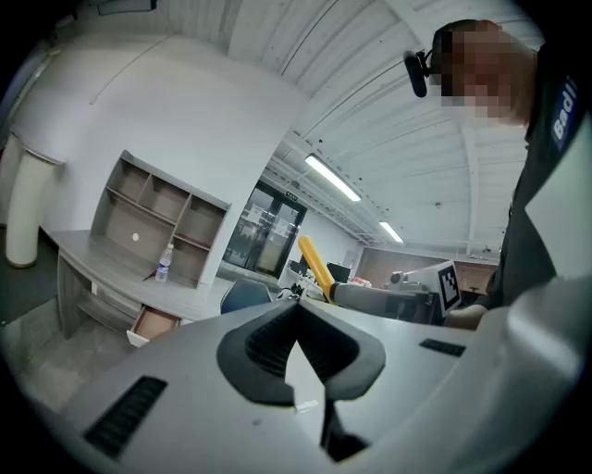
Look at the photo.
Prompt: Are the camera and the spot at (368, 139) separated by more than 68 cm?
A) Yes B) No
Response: A

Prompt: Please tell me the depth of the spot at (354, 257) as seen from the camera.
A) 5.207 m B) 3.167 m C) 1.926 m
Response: A

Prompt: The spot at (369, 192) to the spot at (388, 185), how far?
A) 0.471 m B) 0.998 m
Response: A

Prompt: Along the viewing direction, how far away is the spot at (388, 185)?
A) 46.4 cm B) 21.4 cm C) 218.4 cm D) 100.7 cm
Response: C

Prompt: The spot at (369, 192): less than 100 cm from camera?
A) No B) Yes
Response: A

